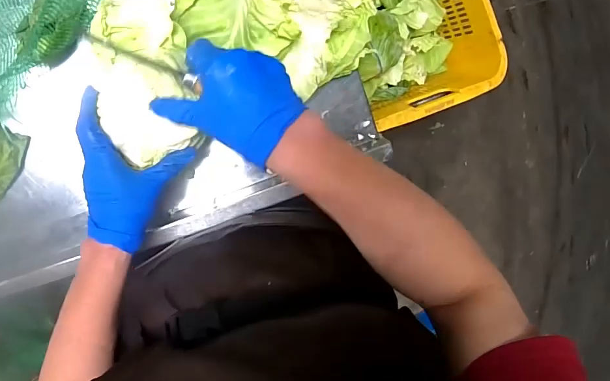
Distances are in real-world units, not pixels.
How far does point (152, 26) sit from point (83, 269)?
0.263 metres

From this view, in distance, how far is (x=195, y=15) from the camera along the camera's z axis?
1.422ft

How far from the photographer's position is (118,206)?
1.123 ft

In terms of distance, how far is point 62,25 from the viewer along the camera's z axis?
368 millimetres

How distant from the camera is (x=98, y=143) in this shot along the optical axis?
1.106ft

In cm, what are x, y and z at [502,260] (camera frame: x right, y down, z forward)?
(95.8, 32.2, 172.6)

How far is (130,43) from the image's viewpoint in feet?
1.296

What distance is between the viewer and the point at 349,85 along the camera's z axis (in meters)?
0.501

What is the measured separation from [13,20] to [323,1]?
1.273ft

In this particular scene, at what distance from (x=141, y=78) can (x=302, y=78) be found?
18.5cm

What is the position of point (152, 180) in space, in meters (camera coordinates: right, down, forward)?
(-0.141, -0.009, 0.354)

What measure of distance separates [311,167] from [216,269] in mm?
142

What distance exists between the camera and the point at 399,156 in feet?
4.626

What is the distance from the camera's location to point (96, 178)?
342 millimetres

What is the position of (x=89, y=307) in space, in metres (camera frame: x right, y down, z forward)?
(-0.195, 0.112, 0.324)

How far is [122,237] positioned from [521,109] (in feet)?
5.338

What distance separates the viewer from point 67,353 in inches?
11.94
